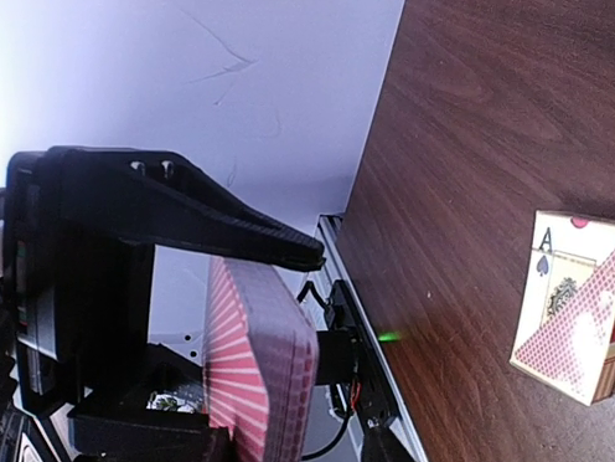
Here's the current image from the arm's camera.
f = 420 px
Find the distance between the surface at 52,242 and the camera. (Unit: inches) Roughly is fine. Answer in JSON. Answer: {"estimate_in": 4}
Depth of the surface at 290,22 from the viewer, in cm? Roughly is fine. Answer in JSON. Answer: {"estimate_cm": 43}
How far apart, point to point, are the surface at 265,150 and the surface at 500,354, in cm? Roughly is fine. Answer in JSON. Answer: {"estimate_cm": 38}
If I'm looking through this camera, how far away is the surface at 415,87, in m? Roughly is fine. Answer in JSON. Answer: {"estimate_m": 0.38}
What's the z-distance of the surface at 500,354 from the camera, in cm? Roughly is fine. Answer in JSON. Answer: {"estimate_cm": 26}
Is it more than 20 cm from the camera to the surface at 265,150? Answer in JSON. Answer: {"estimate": true}
